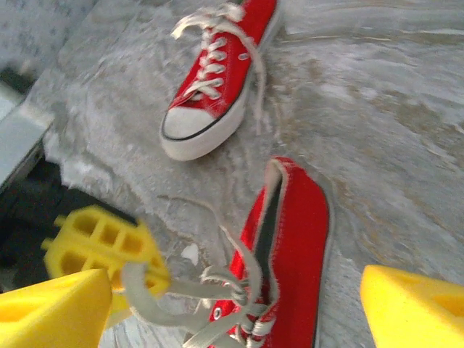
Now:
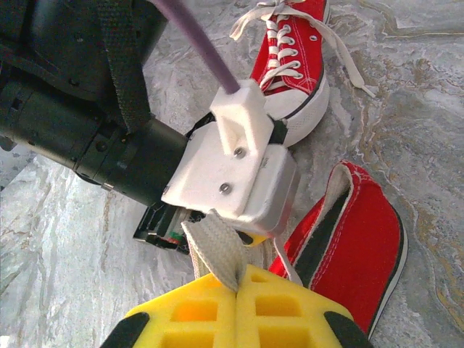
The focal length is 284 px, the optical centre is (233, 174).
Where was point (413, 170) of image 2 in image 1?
[325, 150]
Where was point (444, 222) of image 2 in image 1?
[353, 185]
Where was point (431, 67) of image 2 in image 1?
[319, 65]
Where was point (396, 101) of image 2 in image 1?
[301, 95]
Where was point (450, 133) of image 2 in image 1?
[344, 116]
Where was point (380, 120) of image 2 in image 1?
[292, 114]
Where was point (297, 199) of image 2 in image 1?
[240, 193]
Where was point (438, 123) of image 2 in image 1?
[334, 109]
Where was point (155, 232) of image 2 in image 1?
moved
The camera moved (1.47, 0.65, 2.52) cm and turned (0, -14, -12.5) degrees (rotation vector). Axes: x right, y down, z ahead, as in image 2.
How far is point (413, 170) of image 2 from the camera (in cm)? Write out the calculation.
Same point in image 1: (325, 150)
Lens distortion: small
Without the rotation = (325, 150) rotated by (0, 14, 12.5) degrees = (413, 178)
Parallax in y = 178 − 170 = 8 px, too small to triangulate
Depth by eye ≈ 21.5 cm
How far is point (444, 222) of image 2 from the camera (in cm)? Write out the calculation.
Same point in image 1: (353, 185)
Lens distortion: small
Without the rotation = (353, 185) rotated by (0, 14, 12.5) degrees = (439, 225)
Parallax in x = 439 − 444 = -5 px, too small to triangulate
Depth by eye ≈ 18.8 cm
